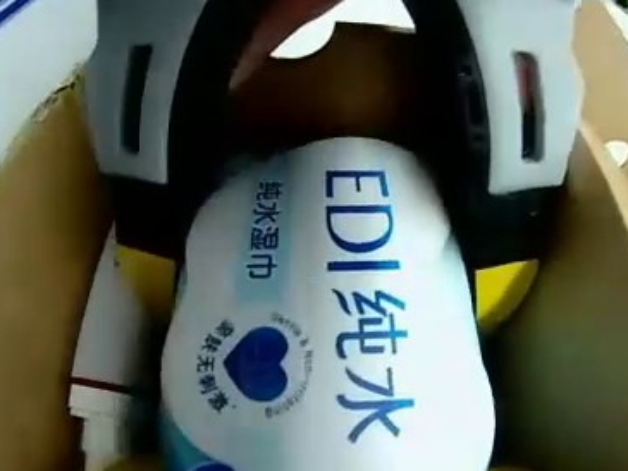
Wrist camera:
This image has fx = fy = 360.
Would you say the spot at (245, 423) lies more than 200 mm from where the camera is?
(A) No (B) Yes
(A)
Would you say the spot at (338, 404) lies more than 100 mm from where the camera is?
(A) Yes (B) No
(B)
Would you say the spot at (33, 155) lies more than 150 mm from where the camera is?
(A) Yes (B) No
(B)
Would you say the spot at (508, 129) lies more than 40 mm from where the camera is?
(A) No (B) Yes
(B)
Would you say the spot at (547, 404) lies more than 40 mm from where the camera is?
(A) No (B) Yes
(B)
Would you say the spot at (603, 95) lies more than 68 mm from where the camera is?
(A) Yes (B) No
(A)
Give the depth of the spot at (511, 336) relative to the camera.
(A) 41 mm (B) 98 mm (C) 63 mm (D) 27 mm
(B)
